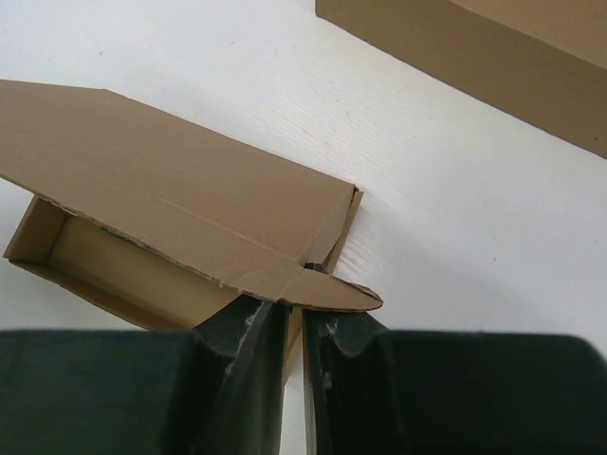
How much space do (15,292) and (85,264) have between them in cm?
5.6

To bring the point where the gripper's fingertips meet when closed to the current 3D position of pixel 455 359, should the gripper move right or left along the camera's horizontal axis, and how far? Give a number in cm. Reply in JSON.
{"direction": "right", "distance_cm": 1.6}

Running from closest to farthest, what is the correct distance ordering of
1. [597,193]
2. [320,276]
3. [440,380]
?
[440,380] < [320,276] < [597,193]

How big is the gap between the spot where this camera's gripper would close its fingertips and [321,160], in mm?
142

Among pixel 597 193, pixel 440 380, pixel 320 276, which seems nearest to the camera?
pixel 440 380

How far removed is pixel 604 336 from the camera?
0.782 ft

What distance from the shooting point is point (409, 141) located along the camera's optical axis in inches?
10.69

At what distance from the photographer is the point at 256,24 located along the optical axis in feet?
0.978

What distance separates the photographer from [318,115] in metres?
0.280

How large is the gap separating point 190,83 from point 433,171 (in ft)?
0.652

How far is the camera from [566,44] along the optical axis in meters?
0.212

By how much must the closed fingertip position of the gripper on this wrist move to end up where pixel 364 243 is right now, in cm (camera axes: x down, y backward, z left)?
(-0.6, -11.1, -4.7)

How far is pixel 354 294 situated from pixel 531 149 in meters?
0.230

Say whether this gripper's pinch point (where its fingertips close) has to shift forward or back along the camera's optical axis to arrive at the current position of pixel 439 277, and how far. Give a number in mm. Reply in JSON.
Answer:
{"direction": "forward", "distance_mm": 103}

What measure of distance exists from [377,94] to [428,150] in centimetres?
5.7

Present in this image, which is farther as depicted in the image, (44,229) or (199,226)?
(44,229)

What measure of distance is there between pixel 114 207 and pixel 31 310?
8.46 inches

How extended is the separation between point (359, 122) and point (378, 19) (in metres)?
0.072

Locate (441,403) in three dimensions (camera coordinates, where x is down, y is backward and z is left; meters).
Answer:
(0.015, -0.030, -0.011)

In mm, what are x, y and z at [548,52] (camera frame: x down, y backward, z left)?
(-101, -217, -146)

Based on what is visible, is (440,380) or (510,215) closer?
(440,380)

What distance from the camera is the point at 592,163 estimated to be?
25.9 cm

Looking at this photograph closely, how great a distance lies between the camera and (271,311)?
9.2cm

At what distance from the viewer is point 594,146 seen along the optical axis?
0.255m

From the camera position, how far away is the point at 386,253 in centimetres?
25.8

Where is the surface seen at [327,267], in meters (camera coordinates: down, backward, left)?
(0.030, -0.257, -0.018)

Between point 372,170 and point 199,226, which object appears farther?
point 372,170
